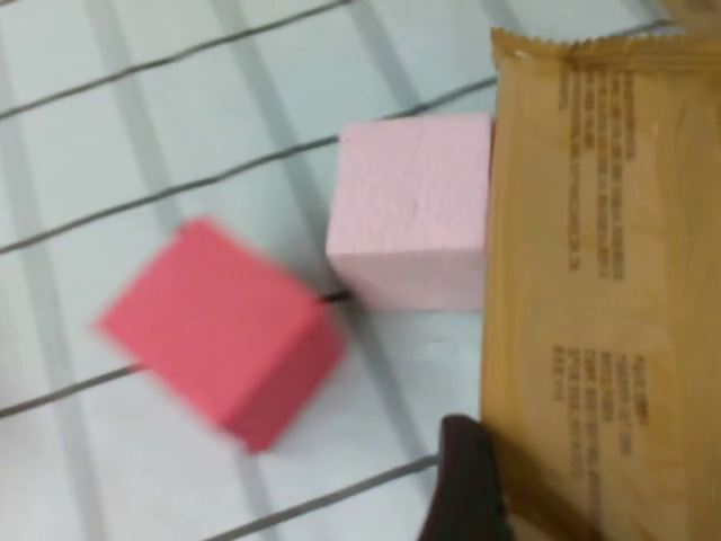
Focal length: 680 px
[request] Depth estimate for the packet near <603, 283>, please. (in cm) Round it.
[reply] 13 centimeters.
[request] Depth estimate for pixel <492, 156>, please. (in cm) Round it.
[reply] 16 centimeters.
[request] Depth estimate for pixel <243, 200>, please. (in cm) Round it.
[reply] 20 centimeters.
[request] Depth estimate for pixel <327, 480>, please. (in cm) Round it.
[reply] 17 centimeters.
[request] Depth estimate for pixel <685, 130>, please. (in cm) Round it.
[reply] 15 centimeters.
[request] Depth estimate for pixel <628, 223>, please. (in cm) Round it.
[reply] 14 centimeters.
